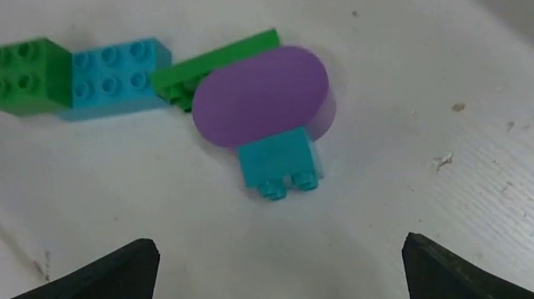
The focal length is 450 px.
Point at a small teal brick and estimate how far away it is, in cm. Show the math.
Location: (282, 165)
Edges: (244, 177), (317, 155)
Size in the image = √((317 - 244)² + (177 - 155)²) = 76 px
Physical size ≈ 3.3 cm
Distance = focal length × physical size / size in the image = 450 × 3.3 / 76 = 19.5 cm
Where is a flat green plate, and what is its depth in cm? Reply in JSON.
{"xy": [216, 62], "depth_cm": 20.1}
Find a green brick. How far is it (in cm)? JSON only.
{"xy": [27, 78], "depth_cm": 21.3}
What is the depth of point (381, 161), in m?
0.213
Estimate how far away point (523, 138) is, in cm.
20.2
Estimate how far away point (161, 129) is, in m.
0.238
